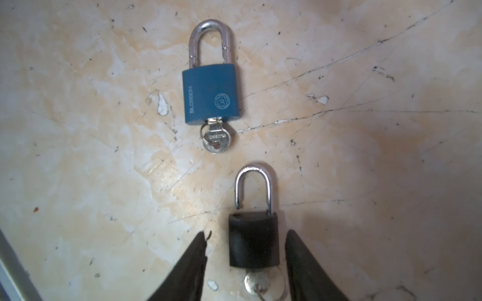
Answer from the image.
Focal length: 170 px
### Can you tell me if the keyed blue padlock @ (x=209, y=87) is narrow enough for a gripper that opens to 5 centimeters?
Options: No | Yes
Yes

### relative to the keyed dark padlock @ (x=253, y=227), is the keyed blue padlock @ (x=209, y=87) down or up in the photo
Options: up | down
up

